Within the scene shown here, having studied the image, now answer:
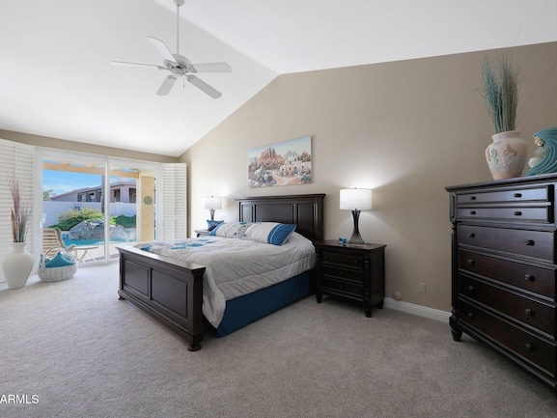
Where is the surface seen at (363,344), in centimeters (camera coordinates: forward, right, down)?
(233, 75, 118)

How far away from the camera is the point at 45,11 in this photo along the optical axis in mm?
2618

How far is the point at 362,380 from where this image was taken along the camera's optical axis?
1830mm

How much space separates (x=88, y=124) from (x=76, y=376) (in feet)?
13.9

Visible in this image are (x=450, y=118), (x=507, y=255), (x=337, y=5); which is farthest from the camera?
(x=450, y=118)

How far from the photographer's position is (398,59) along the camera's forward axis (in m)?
3.09

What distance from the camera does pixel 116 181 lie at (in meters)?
5.72

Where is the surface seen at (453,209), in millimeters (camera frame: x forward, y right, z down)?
(2321, 1528, -1)

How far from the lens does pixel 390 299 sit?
3.19 metres

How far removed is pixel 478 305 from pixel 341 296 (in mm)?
1349

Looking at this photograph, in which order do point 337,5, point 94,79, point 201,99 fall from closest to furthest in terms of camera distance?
point 337,5 < point 94,79 < point 201,99

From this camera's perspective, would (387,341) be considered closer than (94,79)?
Yes

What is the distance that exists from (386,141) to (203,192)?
4020 mm

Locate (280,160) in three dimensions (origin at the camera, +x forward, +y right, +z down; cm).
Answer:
(431, 3, -79)

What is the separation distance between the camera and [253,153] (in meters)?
4.69

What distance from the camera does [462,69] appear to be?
2.73m

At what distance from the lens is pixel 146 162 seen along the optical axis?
6.04m

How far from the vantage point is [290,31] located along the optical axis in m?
2.86

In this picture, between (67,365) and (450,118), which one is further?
(450,118)

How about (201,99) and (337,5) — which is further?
(201,99)

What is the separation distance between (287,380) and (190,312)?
96 centimetres

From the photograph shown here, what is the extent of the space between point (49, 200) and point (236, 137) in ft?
12.0

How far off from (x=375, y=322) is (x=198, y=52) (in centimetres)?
386
